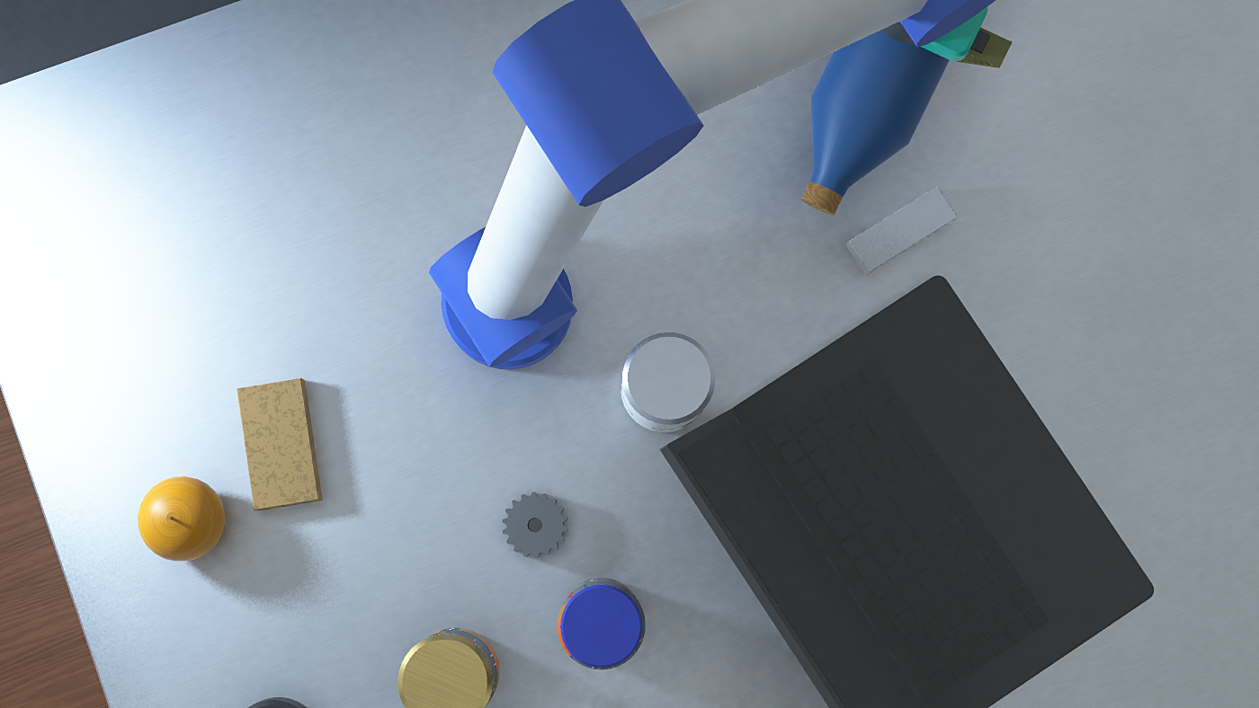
depth at the block at x=901, y=231 = 5.0 feet.
the bottle at x=866, y=111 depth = 4.7 feet.
distance from camera to the gear at x=523, y=518 = 5.0 feet.
the block at x=901, y=231 to the gear at x=523, y=518 straight line = 1.3 feet.
depth reading for point x=977, y=62 = 4.6 feet.
the laptop at x=909, y=516 z distance from camera = 5.0 feet.
